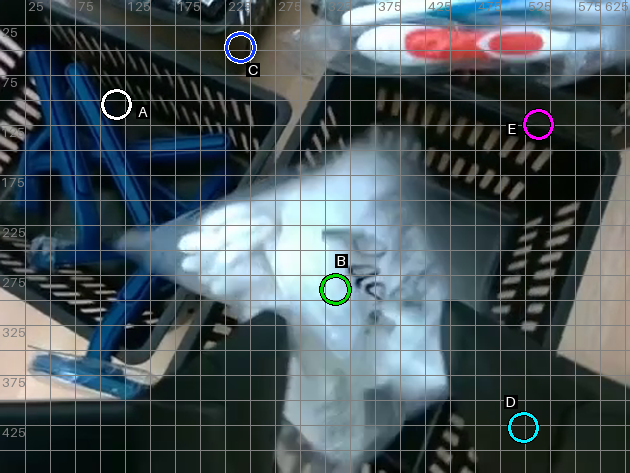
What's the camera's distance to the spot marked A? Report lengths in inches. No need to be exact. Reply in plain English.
Maybe 9 inches.
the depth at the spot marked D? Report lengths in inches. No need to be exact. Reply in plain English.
3 inches from the camera.
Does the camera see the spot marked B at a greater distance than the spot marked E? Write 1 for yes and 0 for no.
0
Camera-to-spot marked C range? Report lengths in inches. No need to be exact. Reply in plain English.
Roughly 9 inches from the viewpoint.
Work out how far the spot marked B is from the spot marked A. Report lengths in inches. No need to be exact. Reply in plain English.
Roughly 7 inches.
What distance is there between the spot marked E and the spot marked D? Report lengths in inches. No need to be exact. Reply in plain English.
About 5 inches.
